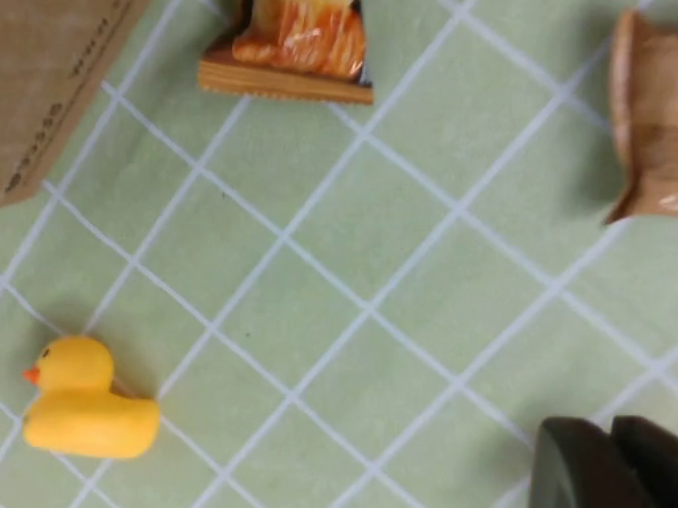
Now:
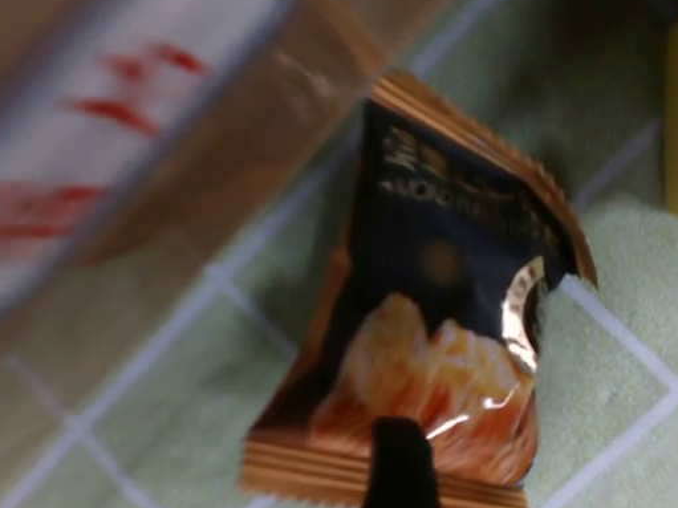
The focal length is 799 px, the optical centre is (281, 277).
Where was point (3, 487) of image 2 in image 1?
[78, 139]
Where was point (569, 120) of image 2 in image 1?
out of view
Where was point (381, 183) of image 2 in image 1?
out of view
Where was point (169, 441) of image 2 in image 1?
[171, 95]
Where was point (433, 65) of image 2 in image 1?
out of view
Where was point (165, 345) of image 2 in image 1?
[161, 31]
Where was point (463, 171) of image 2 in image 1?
out of view
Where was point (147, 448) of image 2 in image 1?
[159, 102]
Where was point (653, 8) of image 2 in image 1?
out of view
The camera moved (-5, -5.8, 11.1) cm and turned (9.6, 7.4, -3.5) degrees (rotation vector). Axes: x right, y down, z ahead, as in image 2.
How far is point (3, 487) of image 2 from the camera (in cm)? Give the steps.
In image 1: (78, 139)
Lens distortion: small
With the camera's turn undone = (78, 139) rotated by (-9.6, -7.4, 3.5) degrees = (-27, 256)
Disparity in y = 256 - 487 = -231 px
Pixels from centre = 256 - 277 = -21 px
Depth = (focal length * move down - pixels from centre * move ahead) / disparity = (799 * (-5.8) - (-21) * 11.1) / (-231) = (-4634.2 - (-233.1)) / (-231) = -4401.1 / (-231) = 19.1 cm
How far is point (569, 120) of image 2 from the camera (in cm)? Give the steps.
In image 1: out of view, so can't triangulate
Depth by eye ≈ 15.2 cm
